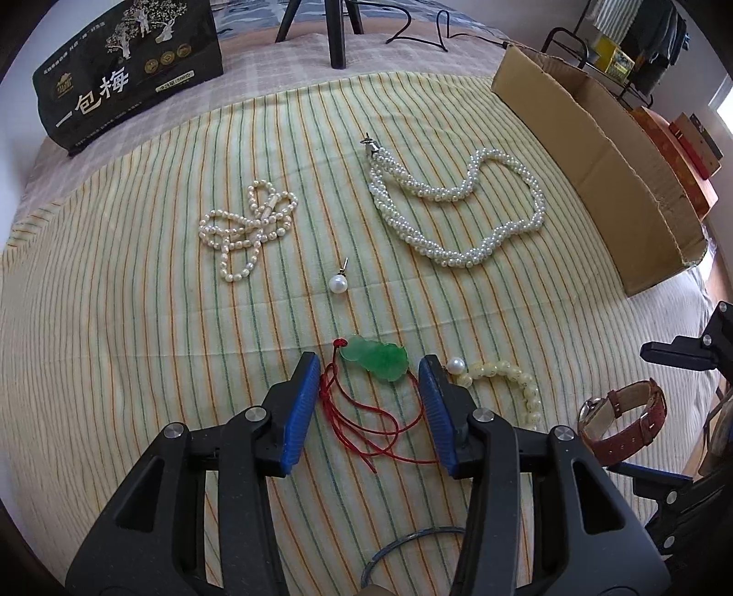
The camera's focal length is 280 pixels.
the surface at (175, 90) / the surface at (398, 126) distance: 253 mm
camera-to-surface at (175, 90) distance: 195 mm
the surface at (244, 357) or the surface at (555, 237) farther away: the surface at (555, 237)
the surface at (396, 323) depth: 129 mm
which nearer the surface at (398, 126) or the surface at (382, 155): the surface at (382, 155)
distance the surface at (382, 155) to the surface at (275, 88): 142 mm
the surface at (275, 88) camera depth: 195 mm
